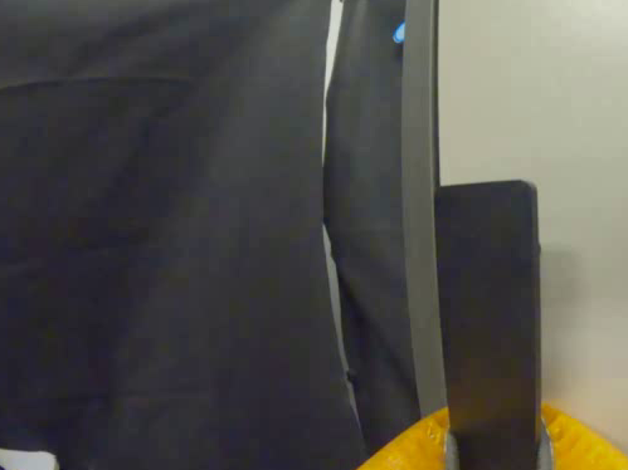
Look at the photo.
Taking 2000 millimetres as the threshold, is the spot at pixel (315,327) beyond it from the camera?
No.

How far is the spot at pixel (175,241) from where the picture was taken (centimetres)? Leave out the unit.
86.2

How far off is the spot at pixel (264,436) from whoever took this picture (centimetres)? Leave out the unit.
80.5

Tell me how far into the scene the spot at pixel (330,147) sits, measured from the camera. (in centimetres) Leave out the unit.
106.3

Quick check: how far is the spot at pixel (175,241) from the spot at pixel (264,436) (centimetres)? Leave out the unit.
50.4

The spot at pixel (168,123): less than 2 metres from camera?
Yes.

